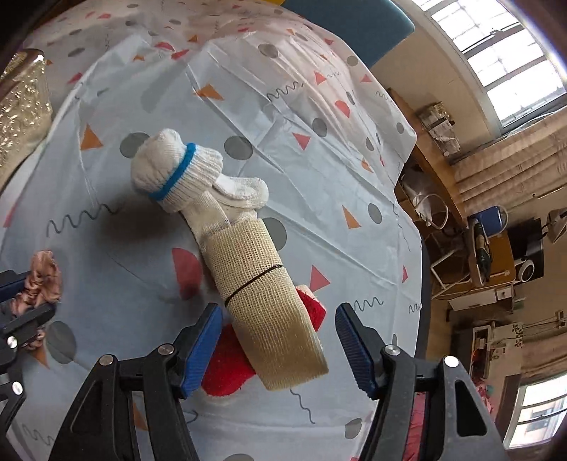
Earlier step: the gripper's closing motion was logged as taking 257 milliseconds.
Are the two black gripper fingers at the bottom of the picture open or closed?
Open, with a gap between
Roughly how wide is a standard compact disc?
A standard compact disc is about 12 centimetres across.
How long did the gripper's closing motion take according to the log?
The closing motion took 257 milliseconds.
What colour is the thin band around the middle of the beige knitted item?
The thin band is black.
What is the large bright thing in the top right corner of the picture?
It is a window with daylight coming through it.
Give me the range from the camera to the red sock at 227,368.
It's roughly 121 millimetres from the lens.
